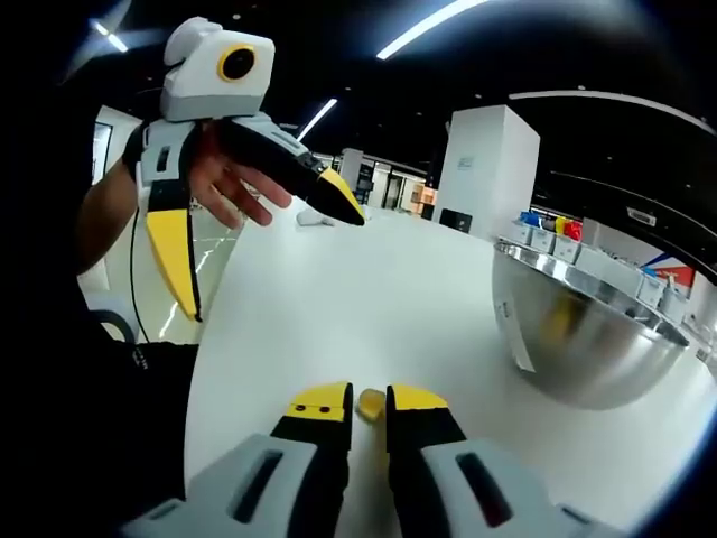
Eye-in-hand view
Input: how far between the yellow candy seen at (x=369, y=405) and the white table seen at (x=392, y=303)
Output: 14.6 cm
Input: how far between pixel (x=267, y=396) and pixel (x=220, y=188)
Output: 17.9 cm
Input: how far between pixel (x=282, y=340) and pixel (x=484, y=237)
Output: 286.3 cm
Input: how far between pixel (x=455, y=221) and pixel (x=417, y=174)
Output: 313.8 cm
